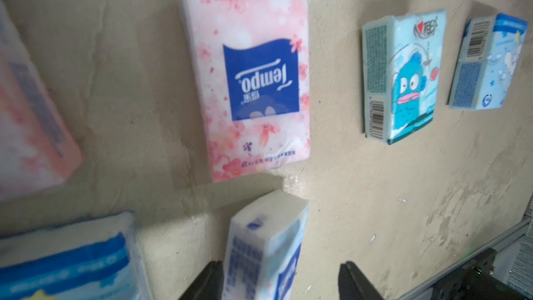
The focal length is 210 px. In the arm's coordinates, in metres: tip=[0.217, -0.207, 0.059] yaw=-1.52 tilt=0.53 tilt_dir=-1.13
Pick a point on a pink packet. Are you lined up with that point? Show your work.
Pink packet: at (263, 262)
Going straight down, the gripper lands at: (278, 263)
Error right in the image ~ -0.008 m
Error up in the image ~ 0.004 m
Image right, in the arm's axes = (cos(yaw), sin(yaw)) = (cos(-1.52), sin(-1.52)) = (0.051, -0.999)
Image up, in the arm's axes = (-sin(yaw), cos(yaw)) = (0.999, 0.051)
Move = error right * image right + error up * image up = -0.008 * (0.051, -0.999) + 0.004 * (0.999, 0.051) = (0.004, 0.008) m
Target = tip + move = (0.217, -0.207) + (0.004, 0.008) = (0.221, -0.199) m
Distance to move = sqrt(0.004**2 + 0.008**2) = 0.009 m
Lined up (within 0.02 m)? 0.009 < 0.02, so yes
